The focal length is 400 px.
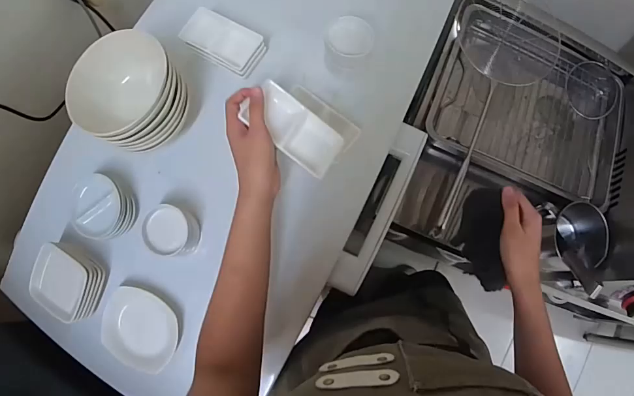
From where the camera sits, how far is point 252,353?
0.43 m

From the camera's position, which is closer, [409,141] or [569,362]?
[409,141]

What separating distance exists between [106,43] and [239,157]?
0.24 m

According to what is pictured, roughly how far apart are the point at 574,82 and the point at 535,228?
1.488 ft

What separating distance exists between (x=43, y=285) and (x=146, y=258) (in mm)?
179

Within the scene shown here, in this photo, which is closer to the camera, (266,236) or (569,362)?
(266,236)

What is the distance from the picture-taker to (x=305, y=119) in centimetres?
49.0

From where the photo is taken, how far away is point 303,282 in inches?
22.60

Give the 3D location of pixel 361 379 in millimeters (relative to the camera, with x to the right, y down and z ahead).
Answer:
(33, 143, 289)

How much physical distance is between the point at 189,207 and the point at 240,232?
0.561 ft

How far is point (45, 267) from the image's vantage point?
49.8cm

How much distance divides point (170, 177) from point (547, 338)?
0.57 meters

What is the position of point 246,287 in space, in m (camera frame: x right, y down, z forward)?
(-0.078, 0.101, 0.433)

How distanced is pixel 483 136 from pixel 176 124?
1.977ft

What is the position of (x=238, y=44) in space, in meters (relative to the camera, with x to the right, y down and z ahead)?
(-0.120, -0.229, 0.566)

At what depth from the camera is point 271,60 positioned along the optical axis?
0.61 meters

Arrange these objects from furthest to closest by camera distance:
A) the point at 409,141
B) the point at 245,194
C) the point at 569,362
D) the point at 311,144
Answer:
the point at 569,362 → the point at 409,141 → the point at 311,144 → the point at 245,194

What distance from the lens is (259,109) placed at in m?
0.45

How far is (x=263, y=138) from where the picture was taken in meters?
0.45

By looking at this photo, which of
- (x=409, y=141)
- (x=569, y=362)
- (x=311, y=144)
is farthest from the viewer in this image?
(x=569, y=362)

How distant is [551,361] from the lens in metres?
0.38

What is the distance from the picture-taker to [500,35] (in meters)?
0.69
